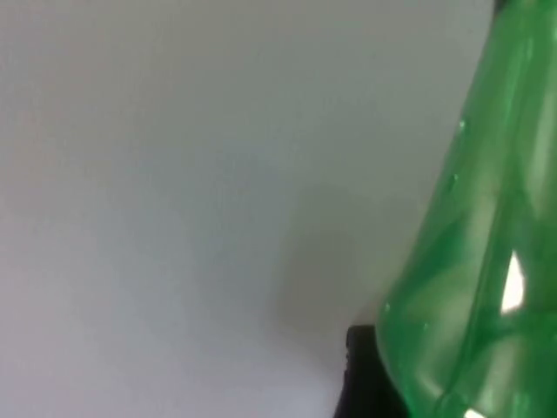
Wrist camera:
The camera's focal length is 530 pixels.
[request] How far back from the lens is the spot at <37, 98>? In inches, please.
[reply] 3.9 in.
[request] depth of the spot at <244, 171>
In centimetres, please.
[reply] 10.4 cm.
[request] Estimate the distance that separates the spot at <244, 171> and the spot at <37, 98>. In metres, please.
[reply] 0.040 m.
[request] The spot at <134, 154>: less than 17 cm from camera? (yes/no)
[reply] Yes.
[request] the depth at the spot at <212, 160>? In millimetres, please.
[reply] 103 mm.
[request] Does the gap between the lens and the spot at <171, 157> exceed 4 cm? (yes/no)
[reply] Yes.
